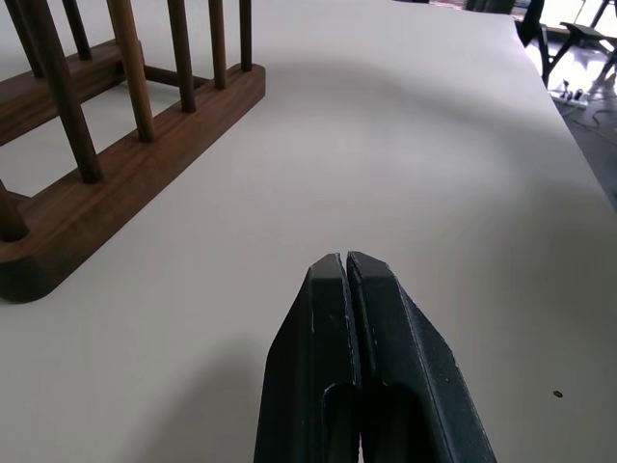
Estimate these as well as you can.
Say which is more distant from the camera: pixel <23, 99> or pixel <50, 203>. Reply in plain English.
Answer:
Pixel <23, 99> is the more distant one.
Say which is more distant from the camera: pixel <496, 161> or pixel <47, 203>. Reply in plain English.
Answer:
Pixel <496, 161> is the more distant one.
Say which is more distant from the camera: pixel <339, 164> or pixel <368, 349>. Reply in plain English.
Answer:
Pixel <339, 164> is the more distant one.
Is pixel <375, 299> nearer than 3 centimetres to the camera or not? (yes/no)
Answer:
No.
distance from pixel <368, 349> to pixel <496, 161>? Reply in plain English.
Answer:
~22.6 centimetres
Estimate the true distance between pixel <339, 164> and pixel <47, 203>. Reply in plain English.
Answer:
14.8 centimetres
